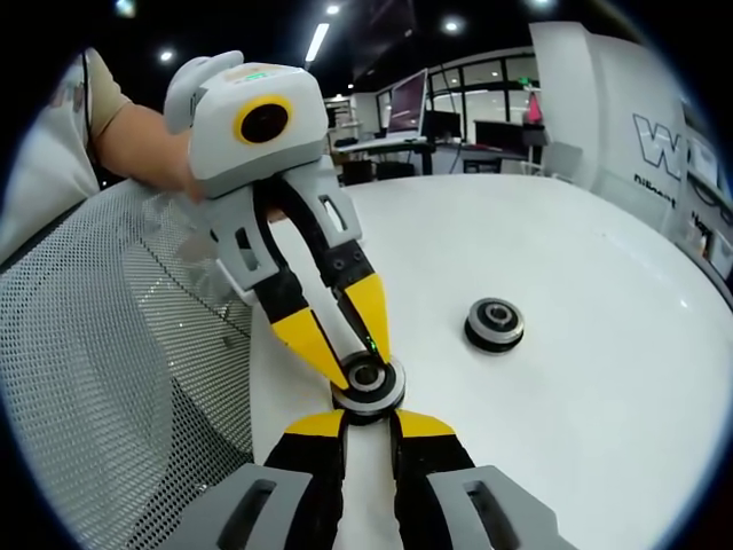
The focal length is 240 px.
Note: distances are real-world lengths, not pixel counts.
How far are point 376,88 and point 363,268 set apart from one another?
5.272 m

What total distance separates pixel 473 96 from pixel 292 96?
4237 millimetres

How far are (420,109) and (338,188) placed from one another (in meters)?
0.653

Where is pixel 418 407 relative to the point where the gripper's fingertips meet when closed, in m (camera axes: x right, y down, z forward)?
(0.024, 0.006, 0.000)

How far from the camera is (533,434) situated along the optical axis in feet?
0.315

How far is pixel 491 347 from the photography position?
142mm

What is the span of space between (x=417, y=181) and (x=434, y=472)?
625 millimetres

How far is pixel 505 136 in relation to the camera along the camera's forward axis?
2.114 metres

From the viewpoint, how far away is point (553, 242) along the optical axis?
0.894 feet

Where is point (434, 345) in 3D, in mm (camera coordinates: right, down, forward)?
(45, 39, 161)

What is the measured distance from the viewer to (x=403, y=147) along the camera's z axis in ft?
2.072

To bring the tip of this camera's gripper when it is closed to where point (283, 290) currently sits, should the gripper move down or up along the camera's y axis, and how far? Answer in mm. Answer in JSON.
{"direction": "up", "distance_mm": 62}

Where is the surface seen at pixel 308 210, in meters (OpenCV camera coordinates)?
(-0.033, -0.043, 0.123)

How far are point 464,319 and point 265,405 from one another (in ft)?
0.514

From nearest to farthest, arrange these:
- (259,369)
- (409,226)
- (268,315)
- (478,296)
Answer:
(268,315) < (259,369) < (478,296) < (409,226)

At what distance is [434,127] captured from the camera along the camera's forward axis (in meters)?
2.003

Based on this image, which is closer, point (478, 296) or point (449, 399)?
point (449, 399)

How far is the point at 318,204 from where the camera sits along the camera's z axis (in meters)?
0.123

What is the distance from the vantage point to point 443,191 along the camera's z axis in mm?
476

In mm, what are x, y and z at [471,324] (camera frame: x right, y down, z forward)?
(69, 23, 152)

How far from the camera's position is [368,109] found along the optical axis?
3.813 metres

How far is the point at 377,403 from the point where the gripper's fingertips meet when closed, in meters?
0.013

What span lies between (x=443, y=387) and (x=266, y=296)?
11.3 cm

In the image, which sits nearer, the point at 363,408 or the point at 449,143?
the point at 363,408

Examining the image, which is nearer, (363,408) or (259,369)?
(363,408)

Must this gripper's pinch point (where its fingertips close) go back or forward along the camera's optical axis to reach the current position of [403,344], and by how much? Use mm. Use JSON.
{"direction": "forward", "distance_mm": 40}

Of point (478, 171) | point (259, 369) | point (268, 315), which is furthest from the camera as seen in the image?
point (478, 171)
